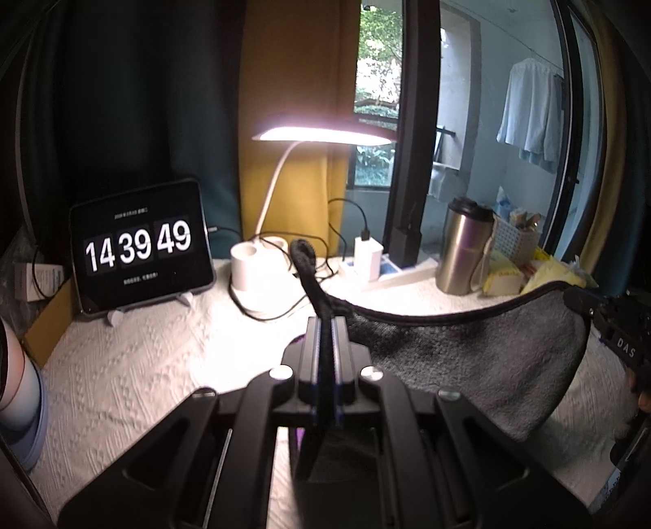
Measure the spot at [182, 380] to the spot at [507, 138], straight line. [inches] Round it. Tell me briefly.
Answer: Estimated: 86 inches.
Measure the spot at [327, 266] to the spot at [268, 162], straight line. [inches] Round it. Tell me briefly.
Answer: Estimated: 8 inches.
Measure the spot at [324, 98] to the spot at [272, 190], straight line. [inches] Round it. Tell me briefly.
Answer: Estimated: 6 inches.
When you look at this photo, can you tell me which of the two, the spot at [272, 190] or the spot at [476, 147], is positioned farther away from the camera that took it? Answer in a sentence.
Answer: The farther one is the spot at [476, 147].
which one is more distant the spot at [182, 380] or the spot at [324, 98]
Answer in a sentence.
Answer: The more distant is the spot at [324, 98].
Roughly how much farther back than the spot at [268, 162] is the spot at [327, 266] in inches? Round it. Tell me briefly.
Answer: Roughly 5 inches.
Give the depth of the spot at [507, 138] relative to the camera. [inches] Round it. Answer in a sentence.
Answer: Its depth is about 52 inches.
